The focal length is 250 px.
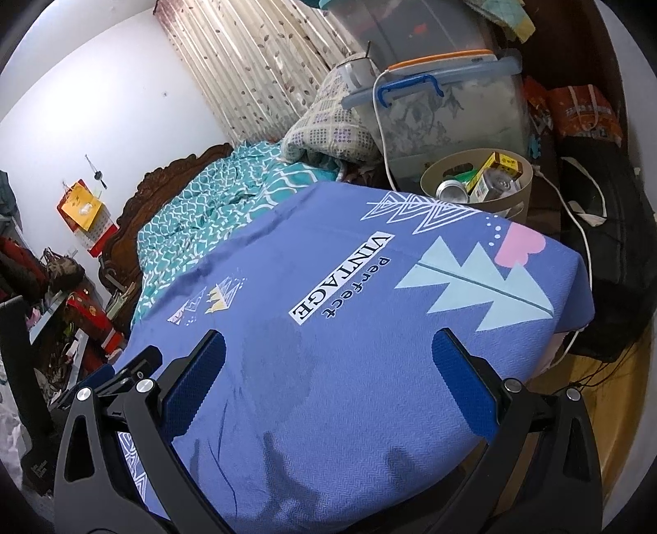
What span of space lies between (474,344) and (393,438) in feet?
0.32

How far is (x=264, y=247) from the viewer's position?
0.54m

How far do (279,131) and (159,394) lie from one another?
6.756ft

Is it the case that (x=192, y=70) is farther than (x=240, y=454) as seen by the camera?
Yes

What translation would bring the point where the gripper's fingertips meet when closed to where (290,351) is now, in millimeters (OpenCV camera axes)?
(-43, 60, 140)

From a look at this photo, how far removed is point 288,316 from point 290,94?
5.474 feet

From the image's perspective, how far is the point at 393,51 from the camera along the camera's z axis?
16.96 inches

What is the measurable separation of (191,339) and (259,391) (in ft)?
0.76

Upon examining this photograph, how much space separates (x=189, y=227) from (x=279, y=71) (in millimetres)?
1196

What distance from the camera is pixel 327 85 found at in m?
0.80

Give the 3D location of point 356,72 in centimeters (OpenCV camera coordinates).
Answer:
(6.6, -46.0, 47.4)

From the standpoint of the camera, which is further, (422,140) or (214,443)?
(422,140)

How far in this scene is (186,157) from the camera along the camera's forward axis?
79.25 inches

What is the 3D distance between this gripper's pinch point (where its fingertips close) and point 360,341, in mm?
118

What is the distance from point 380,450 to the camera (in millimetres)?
149

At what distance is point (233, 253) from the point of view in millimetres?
624

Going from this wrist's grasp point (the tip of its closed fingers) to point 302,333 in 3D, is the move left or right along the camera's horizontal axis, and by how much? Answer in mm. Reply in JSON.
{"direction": "left", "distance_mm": 31}

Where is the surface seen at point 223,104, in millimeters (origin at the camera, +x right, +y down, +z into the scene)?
(-1007, -1536, 1930)

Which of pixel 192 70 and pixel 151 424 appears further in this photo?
pixel 192 70

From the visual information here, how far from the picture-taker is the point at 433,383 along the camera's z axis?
0.559 feet

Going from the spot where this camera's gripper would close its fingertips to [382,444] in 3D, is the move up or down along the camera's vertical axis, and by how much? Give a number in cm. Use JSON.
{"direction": "down", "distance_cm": 9.8}

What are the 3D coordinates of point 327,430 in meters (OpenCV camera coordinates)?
(-0.001, 0.139, 0.180)

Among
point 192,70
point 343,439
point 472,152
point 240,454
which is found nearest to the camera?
point 343,439

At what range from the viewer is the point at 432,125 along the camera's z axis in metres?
0.48

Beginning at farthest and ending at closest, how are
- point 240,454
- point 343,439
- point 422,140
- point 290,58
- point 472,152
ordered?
point 290,58 > point 422,140 > point 472,152 > point 240,454 > point 343,439

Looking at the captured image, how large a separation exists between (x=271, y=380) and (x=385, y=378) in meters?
0.12

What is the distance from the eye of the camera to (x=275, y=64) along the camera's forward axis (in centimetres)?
126.8
